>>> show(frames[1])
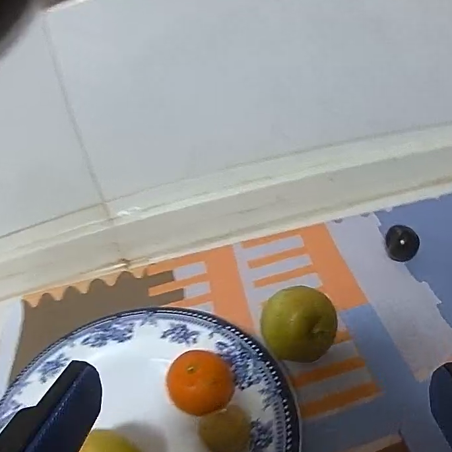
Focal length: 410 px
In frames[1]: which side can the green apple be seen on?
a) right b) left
a
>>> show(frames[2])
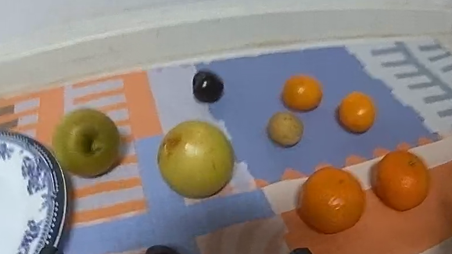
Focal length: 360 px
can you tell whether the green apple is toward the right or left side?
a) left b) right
a
